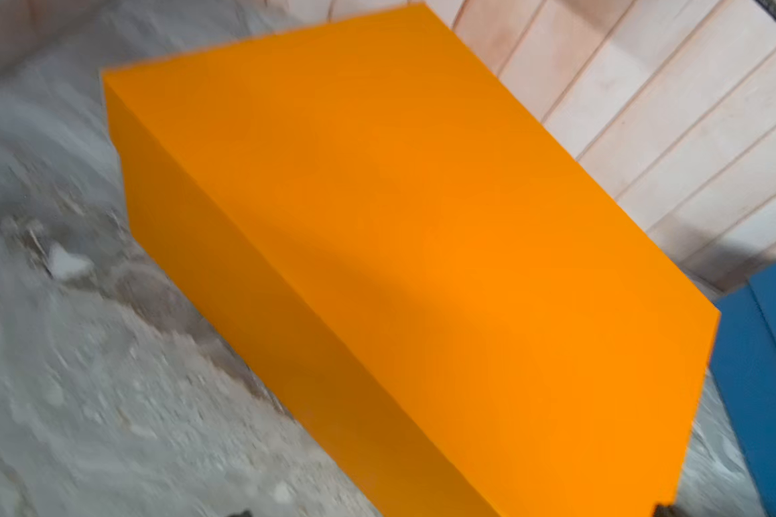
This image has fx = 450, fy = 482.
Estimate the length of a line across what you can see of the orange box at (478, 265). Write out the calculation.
True size ≈ 24.6 cm
Edge pixels: (303, 424), (583, 171)
Size in the image = sqrt((583 - 303)^2 + (424 - 171)^2) = 377 px
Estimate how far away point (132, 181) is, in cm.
24.2
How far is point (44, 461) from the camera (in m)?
0.221
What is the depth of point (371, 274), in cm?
21.3
